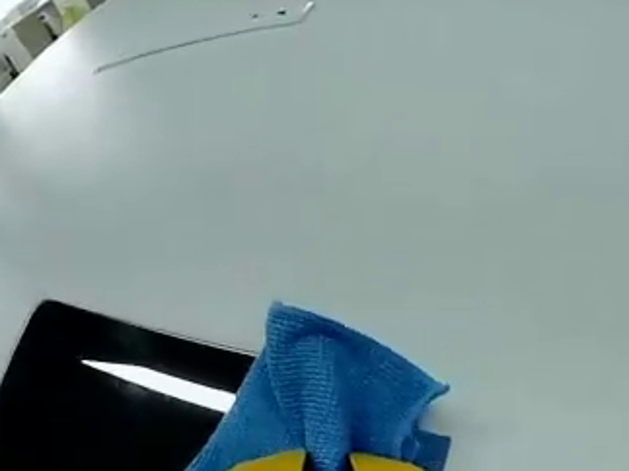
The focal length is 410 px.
Give me the depth of the blue cloth at [312, 403]. Use cm. A rough figure will do.
=> ~11 centimetres
what is distance between point [193, 413] and point [577, 195]
Use cm. A rough figure will do.
=> ~21 centimetres
How long would a straight line from the blue cloth at [312, 403] to point [614, 466] be (cm)? A rough figure will do.
=> ~12 centimetres
Could you estimate how much farther point [267, 197] is from the camera than point [322, 300] (cm)? A rough figure will do.
=> ~5 centimetres
How far does point [24, 199] lie from the point of view of this shot (cm)? A rough figure will do.
=> ~31 centimetres
What's the depth to point [193, 413] (cm)? A rough figure will do.
=> ~15 centimetres
Which is farther away in this picture, point [168, 244] or point [614, 466]?
=> point [168, 244]
